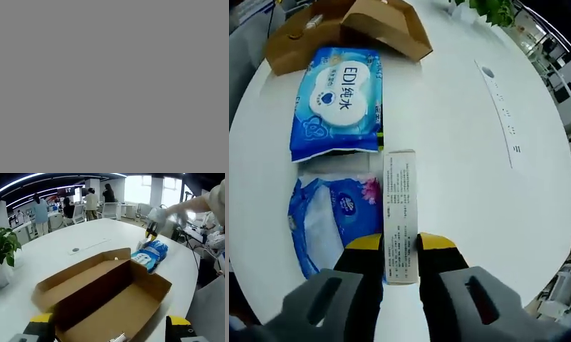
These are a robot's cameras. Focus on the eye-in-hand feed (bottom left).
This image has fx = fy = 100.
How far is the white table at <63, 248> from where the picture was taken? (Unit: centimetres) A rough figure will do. 57 cm
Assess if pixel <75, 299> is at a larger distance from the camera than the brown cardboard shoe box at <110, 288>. No
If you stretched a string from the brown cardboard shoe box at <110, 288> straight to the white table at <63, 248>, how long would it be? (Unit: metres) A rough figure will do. 0.44 m
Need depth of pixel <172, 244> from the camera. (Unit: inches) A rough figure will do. 26 in
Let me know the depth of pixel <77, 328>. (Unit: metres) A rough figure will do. 0.20 m
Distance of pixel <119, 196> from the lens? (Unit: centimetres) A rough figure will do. 484 cm
